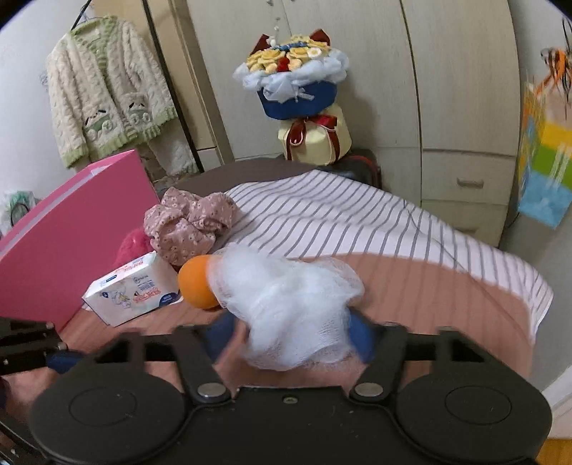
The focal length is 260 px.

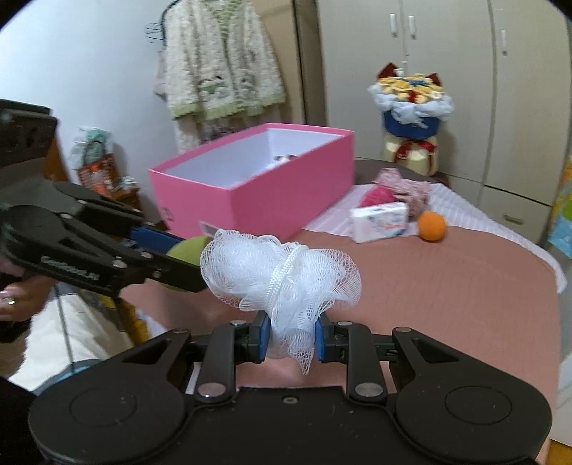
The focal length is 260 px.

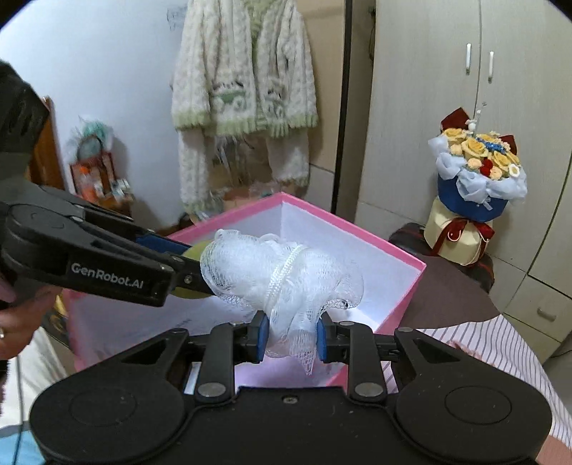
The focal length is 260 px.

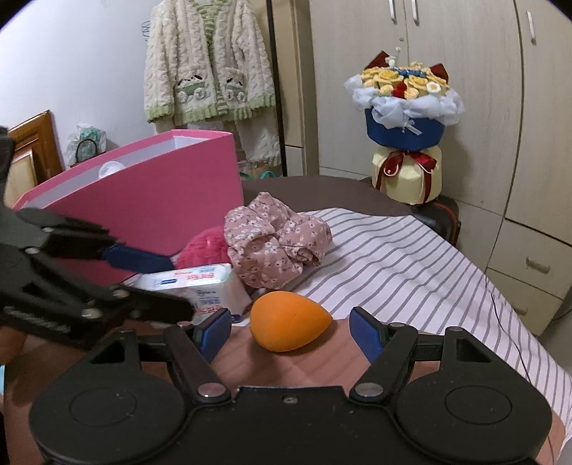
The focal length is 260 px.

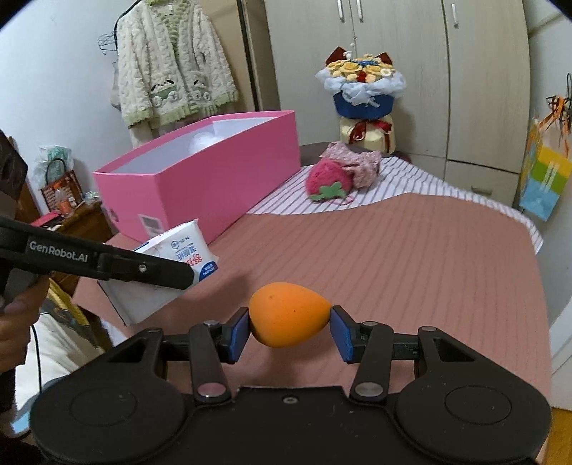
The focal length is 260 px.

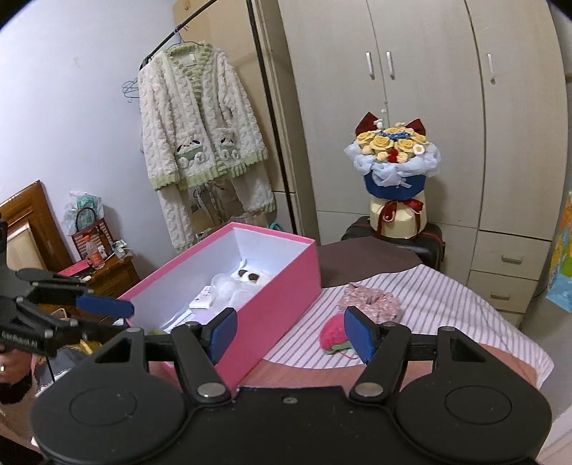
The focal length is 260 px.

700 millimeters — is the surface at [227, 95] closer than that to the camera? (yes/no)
no
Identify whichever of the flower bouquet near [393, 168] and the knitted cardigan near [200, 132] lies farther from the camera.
the knitted cardigan
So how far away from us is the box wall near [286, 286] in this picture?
381 millimeters
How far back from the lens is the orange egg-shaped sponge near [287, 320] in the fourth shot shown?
157 millimeters
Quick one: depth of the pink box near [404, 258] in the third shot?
249 millimeters
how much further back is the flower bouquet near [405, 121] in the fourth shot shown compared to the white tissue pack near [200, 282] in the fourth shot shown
300 millimeters
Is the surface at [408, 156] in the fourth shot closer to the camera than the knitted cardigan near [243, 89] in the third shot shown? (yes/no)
yes
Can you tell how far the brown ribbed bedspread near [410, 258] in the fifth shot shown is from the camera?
256 millimeters
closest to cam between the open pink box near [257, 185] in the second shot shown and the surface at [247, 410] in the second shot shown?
the surface at [247, 410] in the second shot shown
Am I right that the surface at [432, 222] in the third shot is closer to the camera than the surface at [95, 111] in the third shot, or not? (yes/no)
yes
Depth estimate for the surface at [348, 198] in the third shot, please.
1223 millimeters
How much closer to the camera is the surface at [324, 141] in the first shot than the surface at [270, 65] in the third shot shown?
172 millimeters
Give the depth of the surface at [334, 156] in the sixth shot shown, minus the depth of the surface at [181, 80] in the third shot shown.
330 millimeters
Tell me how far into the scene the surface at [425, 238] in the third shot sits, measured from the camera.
706 millimeters
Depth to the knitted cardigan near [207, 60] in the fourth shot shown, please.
816 millimeters
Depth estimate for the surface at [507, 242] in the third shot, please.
655 millimeters
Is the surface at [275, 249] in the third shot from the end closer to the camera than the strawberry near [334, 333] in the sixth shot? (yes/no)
yes
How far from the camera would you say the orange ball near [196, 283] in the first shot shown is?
181 millimeters
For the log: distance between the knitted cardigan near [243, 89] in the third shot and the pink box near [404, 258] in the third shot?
804 millimeters
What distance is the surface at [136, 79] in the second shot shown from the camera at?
1118 millimeters
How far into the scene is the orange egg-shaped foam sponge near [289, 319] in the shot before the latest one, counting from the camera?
129 millimeters
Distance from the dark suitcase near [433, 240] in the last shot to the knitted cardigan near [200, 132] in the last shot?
979 millimeters
